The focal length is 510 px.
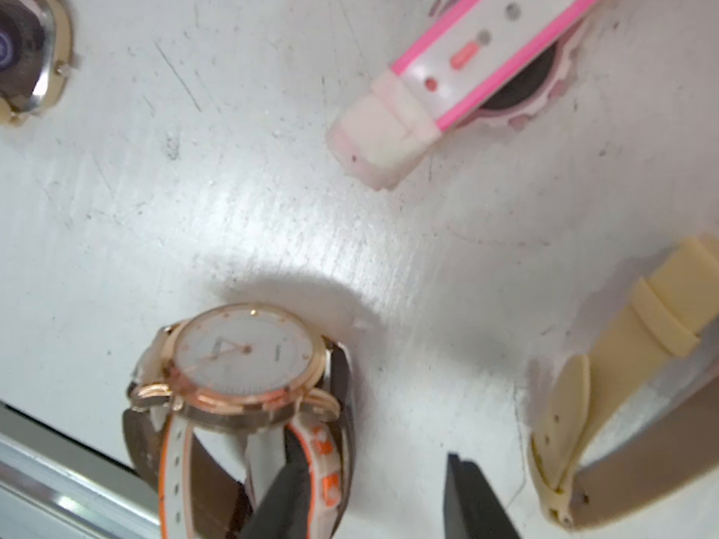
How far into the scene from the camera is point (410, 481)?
0.161 meters

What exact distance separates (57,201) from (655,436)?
0.600 feet

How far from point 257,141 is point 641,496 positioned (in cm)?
13.2

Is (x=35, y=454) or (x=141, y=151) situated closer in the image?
(x=141, y=151)

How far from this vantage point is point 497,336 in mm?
141

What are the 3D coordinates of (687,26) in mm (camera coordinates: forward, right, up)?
(108, 76, 53)

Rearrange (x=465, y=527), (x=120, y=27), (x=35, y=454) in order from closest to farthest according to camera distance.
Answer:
1. (x=465, y=527)
2. (x=120, y=27)
3. (x=35, y=454)

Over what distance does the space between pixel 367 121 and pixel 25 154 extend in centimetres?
12.4

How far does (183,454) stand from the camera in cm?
12.9

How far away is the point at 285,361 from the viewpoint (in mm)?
138

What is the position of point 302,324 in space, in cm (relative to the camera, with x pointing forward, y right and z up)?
(14.6, -1.6, -1.3)

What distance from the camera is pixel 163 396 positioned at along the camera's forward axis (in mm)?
133

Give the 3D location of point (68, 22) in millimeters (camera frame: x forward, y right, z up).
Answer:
(143, -84, 67)

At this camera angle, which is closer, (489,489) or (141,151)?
(489,489)

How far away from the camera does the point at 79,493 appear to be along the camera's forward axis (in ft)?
0.627

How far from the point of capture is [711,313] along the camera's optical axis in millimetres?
96

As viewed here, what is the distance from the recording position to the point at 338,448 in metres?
0.143

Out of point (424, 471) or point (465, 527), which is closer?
point (465, 527)

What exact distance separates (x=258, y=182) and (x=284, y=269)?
0.97 inches

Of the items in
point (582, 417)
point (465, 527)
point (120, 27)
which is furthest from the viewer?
point (120, 27)

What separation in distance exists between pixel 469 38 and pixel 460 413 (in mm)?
101

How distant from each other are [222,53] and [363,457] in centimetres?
11.8

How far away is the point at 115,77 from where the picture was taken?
14.5cm
